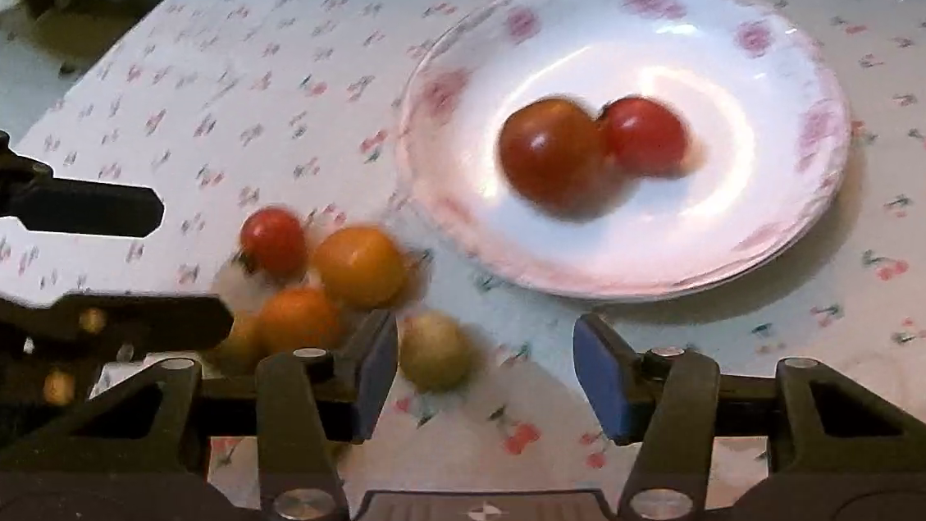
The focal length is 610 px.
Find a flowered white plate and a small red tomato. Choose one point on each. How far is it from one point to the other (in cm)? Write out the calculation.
Flowered white plate: pixel (754, 91), depth ≈ 25.0 cm
Small red tomato: pixel (645, 135), depth ≈ 22.4 cm
Gap across the image ≈ 6.3 cm
Depth gap = 25.0 - 22.4 = 2.6 cm
Distance = √(gap across the image² + depth gap²) = √(6.3² + 2.6²) = 6.8 cm
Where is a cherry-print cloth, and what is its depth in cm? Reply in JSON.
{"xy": [253, 91], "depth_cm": 33.1}
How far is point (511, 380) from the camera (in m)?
0.201
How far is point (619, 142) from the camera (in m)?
0.227
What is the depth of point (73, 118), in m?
0.348
